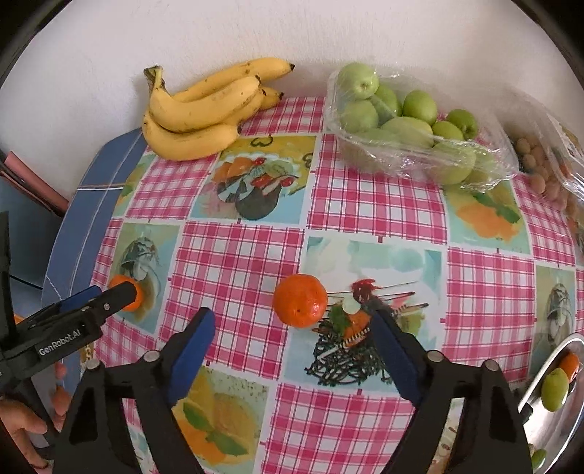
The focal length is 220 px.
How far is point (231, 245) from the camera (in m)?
0.195
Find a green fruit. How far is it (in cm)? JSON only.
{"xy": [420, 106], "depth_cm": 17.0}
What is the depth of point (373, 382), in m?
0.137
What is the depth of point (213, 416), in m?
0.146
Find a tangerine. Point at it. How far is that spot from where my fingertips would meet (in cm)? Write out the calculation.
Where the fingertips would meet: pixel (292, 312), depth ≈ 12.9 cm
Tangerine: pixel (301, 298), depth ≈ 13.9 cm
Forward = object depth - fingertip depth = 13.9 - 12.9 = 1.0 cm
Right of the fingertips ≈ 0.5 cm
Down from the fingertips ≈ -0.6 cm
Straight-line distance = sqrt(forward^2 + right^2 + down^2) = sqrt(1.0^2 + 0.5^2 + (-0.6)^2) = 1.3 cm
